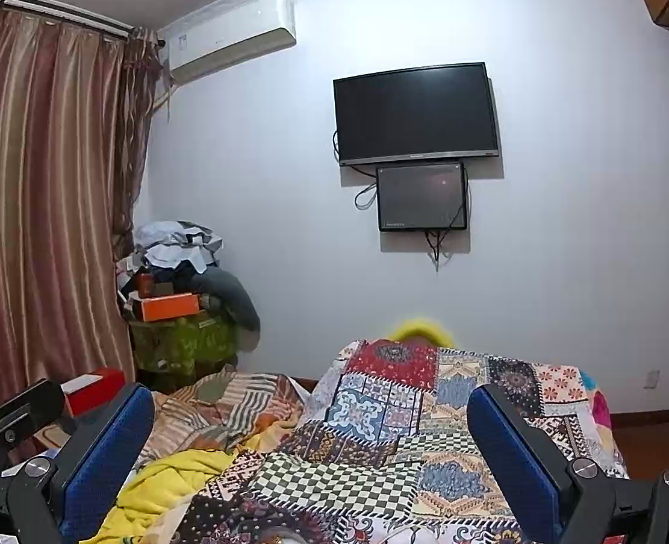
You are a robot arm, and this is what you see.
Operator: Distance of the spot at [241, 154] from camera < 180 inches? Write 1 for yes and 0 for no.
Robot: 1
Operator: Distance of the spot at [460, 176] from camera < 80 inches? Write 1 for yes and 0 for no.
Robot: 1
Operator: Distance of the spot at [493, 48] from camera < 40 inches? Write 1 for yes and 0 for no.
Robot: 0
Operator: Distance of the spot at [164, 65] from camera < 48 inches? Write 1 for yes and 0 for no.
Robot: 0
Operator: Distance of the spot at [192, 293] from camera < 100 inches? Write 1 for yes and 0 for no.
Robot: 1
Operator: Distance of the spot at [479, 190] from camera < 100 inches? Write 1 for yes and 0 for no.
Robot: 1
